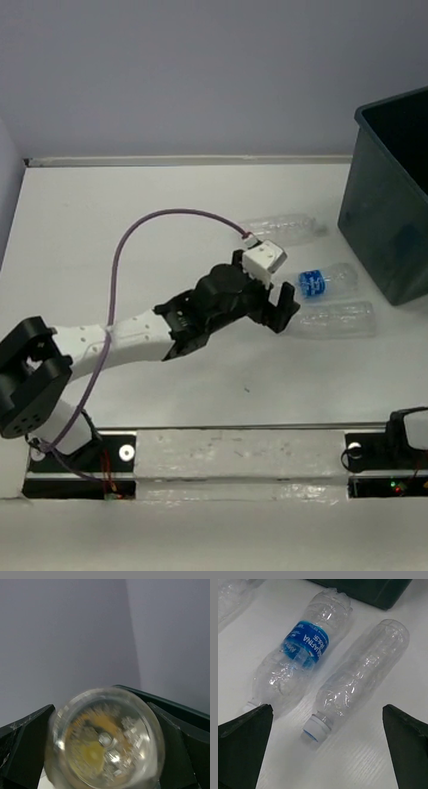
Compute the depth of the spot at (x=245, y=757) in camera coordinates. I need it in inches.
roughly 4.3 inches
What is the distance between the camera and the crumpled blue-labelled bottle seen at (x=298, y=657)? I need it in inches.
roughly 10.5 inches
Can you tell me whether the spot at (x=256, y=767) or the spot at (x=320, y=703) is closer to the camera?
the spot at (x=256, y=767)
Camera-to-white cap seen at (x=318, y=727) range? I need it in inches.
roughly 10.2 inches
Compute the depth of the spot at (x=356, y=742) in camera coordinates. I need it in inches.
roughly 11.4 inches
